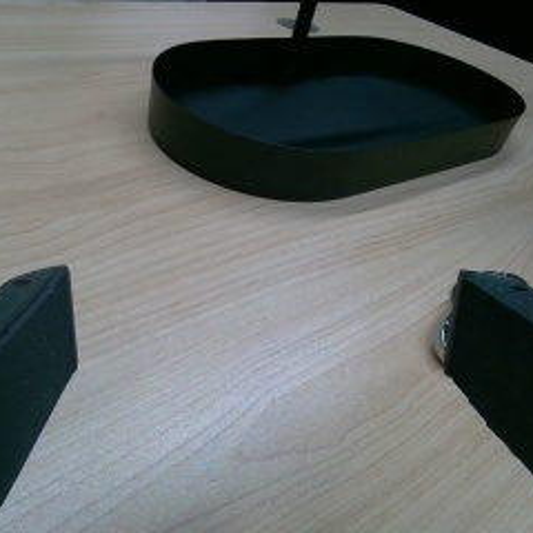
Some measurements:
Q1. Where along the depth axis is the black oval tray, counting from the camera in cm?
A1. 34.9

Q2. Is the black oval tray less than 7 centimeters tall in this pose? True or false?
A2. True.

